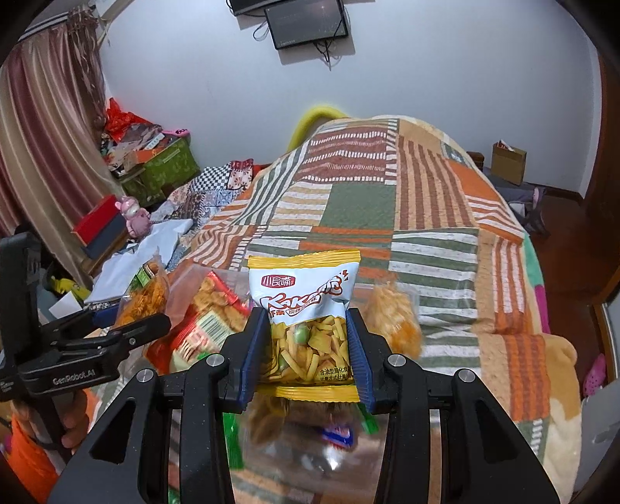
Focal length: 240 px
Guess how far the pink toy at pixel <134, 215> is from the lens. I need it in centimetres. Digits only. 85.5
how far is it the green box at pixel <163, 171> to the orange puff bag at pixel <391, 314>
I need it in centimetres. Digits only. 162.4
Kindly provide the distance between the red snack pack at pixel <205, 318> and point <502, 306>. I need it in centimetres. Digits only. 33.8
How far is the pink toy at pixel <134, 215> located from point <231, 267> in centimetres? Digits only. 84.8
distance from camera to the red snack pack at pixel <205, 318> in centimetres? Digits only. 17.3
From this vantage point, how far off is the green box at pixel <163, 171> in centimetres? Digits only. 129.8
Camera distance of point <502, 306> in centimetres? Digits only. 22.5
